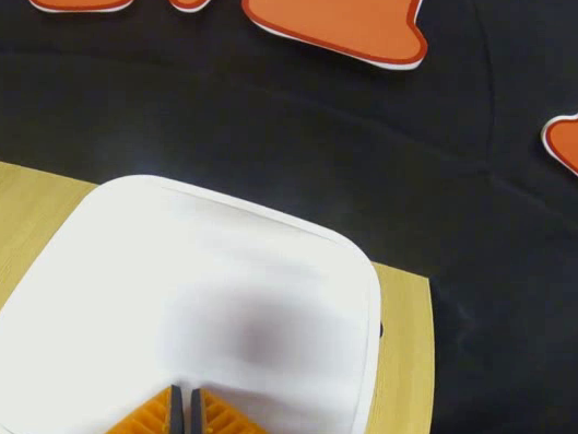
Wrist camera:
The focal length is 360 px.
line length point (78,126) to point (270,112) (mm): 261
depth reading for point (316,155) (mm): 404
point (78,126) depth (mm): 395
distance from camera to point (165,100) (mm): 349
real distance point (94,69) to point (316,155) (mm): 271
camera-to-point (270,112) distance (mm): 354
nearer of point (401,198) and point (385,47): point (385,47)
